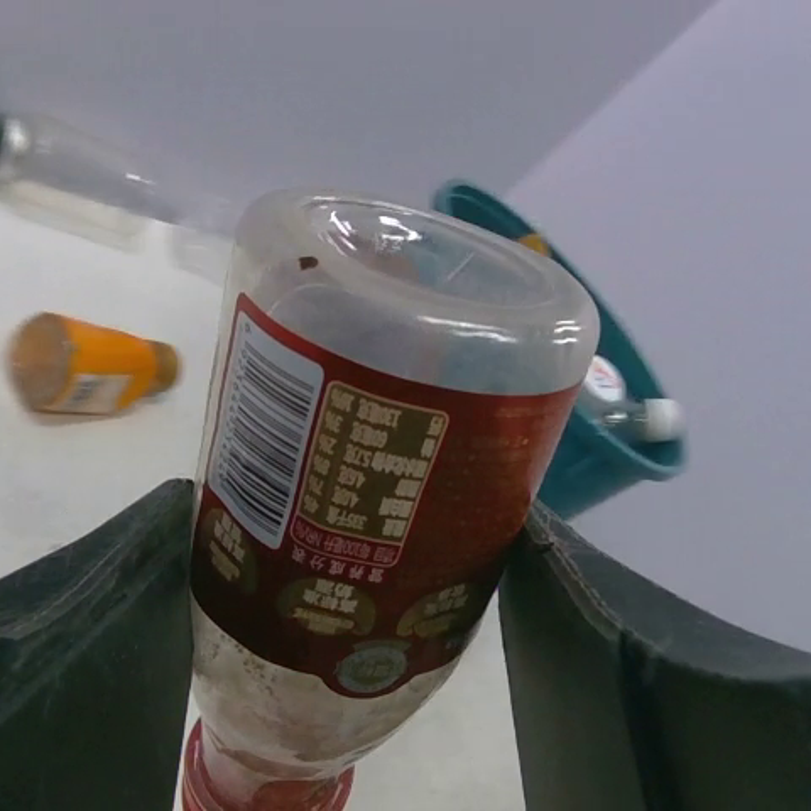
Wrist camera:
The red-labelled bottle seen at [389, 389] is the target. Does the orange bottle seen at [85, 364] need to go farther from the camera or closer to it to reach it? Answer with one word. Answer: closer
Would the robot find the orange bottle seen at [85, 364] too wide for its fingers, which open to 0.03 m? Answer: Yes
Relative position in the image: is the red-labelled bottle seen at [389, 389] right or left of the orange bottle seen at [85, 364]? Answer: right
